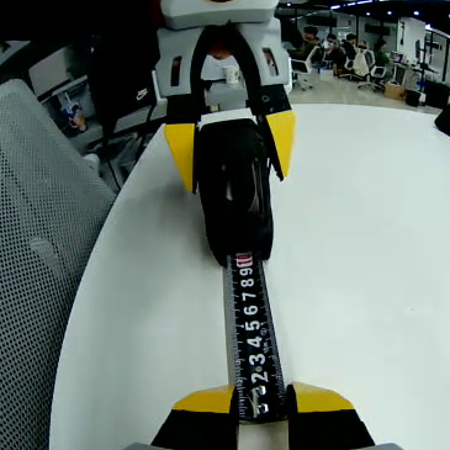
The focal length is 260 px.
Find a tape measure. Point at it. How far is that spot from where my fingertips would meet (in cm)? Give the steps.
Where the fingertips would meet: at (263, 383), depth ≈ 12.5 cm
Tape measure: at (260, 386), depth ≈ 12.1 cm
Ahead = object depth - fingertip depth = 12.1 - 12.5 = -0.4 cm
Right of the fingertips ≈ -0.1 cm
Down from the fingertips ≈ -0.1 cm
Straight-line distance = √(ahead² + right² + down²) = √((-0.4)² + (-0.1)² + (-0.1)²) = 0.4 cm
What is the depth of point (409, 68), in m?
3.06
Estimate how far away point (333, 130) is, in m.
0.36
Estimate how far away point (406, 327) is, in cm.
13.9
